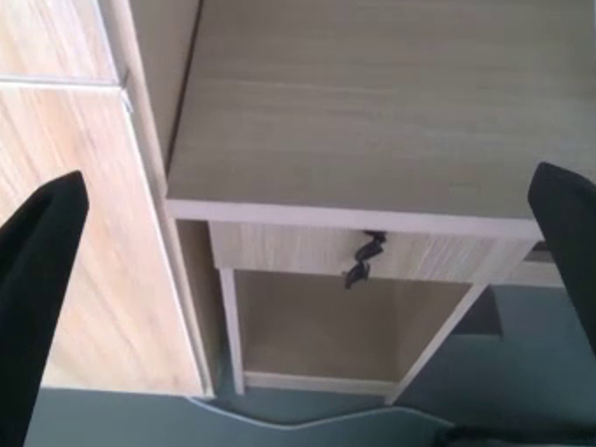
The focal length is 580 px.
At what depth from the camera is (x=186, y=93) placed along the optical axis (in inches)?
20.35

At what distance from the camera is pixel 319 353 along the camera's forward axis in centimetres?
102.3

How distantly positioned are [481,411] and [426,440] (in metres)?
0.121

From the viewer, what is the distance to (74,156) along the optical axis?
43.2 cm

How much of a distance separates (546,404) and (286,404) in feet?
1.587

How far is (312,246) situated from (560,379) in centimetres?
83.8

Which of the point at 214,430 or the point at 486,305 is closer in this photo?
the point at 214,430

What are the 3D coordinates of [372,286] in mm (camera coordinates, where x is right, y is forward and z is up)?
(134, 1092, -117)

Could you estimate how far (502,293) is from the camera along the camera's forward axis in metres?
1.247

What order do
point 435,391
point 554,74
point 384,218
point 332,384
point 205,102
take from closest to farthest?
1. point 384,218
2. point 205,102
3. point 554,74
4. point 332,384
5. point 435,391

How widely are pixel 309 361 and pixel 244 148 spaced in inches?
23.96

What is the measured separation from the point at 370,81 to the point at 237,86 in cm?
12.2

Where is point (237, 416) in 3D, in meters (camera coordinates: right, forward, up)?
(-0.113, 1.074, -0.355)

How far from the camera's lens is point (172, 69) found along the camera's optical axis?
0.480 m

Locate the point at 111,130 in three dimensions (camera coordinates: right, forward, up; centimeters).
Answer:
(-13.3, 40.5, 6.5)

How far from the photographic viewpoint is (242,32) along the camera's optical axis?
563 mm

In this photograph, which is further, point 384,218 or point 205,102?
point 205,102

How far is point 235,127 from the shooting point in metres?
0.500

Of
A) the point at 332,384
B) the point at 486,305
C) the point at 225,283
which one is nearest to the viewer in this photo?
the point at 225,283

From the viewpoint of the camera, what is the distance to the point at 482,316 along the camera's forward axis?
1216 millimetres

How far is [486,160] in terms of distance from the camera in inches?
19.73

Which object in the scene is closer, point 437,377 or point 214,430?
point 214,430

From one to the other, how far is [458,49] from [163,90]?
0.954 feet
